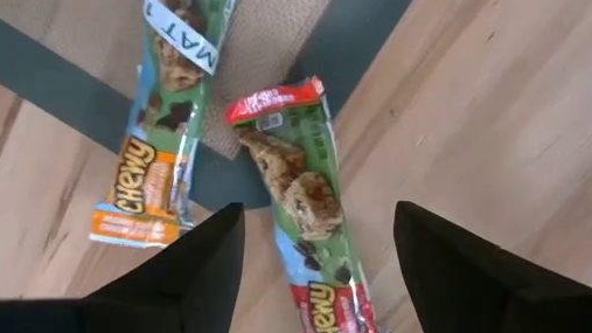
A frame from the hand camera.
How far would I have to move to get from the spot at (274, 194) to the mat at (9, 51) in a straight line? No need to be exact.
5 inches

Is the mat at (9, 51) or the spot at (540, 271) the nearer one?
The spot at (540, 271)

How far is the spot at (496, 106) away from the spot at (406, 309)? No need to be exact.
4 inches

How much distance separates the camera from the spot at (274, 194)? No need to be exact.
6 inches

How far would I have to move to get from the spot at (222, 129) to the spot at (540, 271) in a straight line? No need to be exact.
5 inches

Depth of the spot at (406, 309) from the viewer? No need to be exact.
7 inches

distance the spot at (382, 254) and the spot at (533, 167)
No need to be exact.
3 inches

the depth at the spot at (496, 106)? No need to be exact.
6 inches

